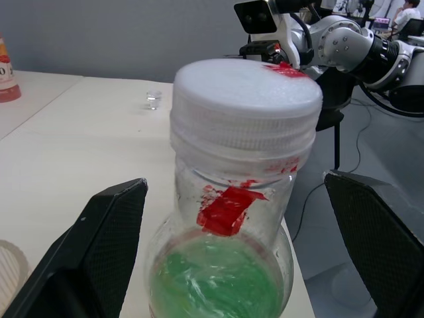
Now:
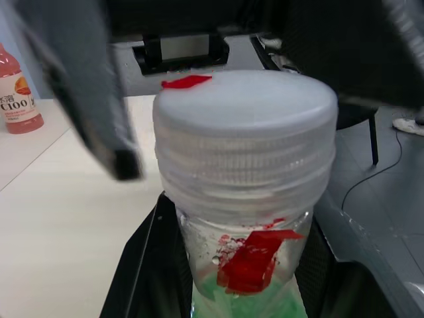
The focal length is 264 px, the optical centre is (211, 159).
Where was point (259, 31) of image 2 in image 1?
moved
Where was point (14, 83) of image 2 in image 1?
out of view
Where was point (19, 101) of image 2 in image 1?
out of view
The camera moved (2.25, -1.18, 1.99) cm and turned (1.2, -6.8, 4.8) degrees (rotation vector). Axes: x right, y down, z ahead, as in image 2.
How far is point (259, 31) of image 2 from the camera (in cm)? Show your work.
Match in image 1: it moved, so can't triangulate
Depth ≈ 8.8 cm
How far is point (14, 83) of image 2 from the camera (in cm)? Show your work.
Match in image 1: out of view, so can't triangulate
Depth ≈ 46.2 cm
